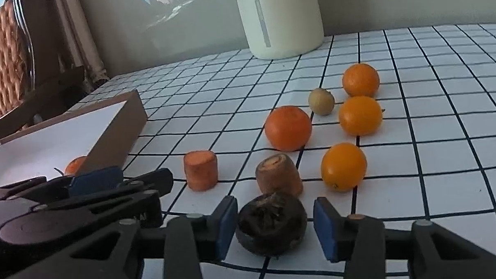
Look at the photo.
### Compared with 14 millimetres, is the orange @ 345,162 wider?
(A) No
(B) Yes
B

### Please say whether the orange @ 345,162 appears left or right of the box @ 105,138 in the photo.
(A) right
(B) left
A

### which way does the dark round fruit @ 272,224 move in the image to get to the orange @ 345,162, up or down?
(A) down
(B) up
B

### The box @ 105,138 is the target. Which way does the dark round fruit @ 272,224 have to move in the image to reach it, right or left?
(A) left
(B) right
A

### Is the box @ 105,138 at a smaller or larger distance from the camera than the dark round fruit @ 272,224? Select closer or farther.
(A) farther
(B) closer
A

### Given the dark round fruit @ 272,224, is the box @ 105,138 down or up from it in the picture?
(A) down
(B) up
B

